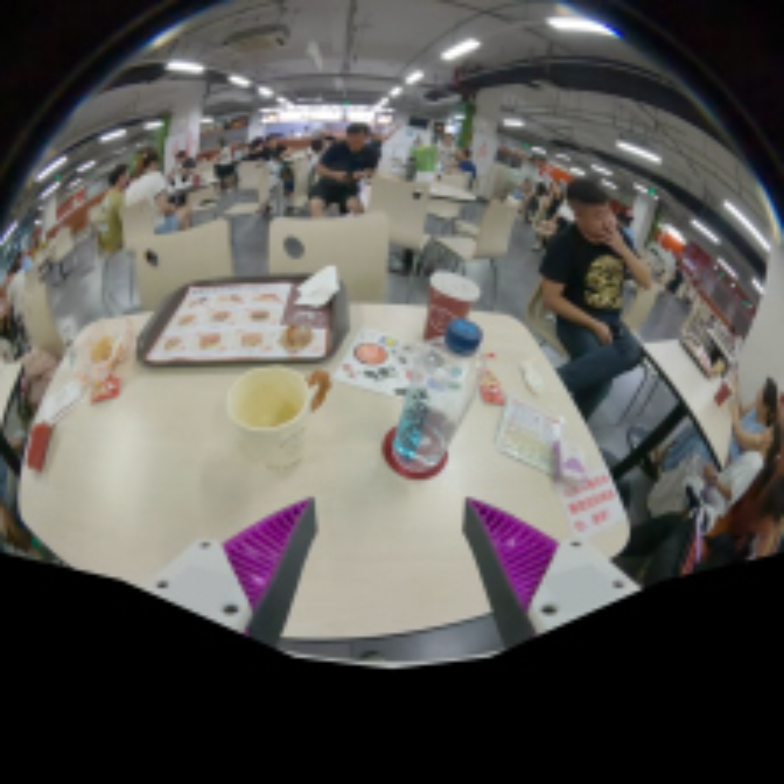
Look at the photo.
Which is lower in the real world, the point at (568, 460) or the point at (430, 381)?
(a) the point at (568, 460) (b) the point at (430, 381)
(a) the point at (568, 460)
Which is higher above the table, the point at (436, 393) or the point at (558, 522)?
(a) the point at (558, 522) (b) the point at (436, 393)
(b) the point at (436, 393)
